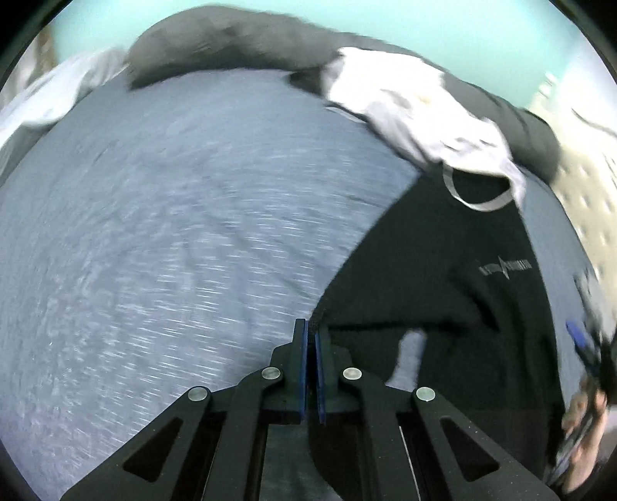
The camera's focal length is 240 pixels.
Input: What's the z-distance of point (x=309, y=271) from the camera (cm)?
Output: 24.5 cm.
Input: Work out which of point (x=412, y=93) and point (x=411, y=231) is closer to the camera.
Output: Point (x=411, y=231).
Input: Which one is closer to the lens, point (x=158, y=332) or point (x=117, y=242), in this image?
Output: Point (x=158, y=332).
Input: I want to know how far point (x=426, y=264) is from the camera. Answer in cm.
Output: 23.1 cm.
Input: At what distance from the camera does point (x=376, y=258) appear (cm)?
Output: 20.9 cm.
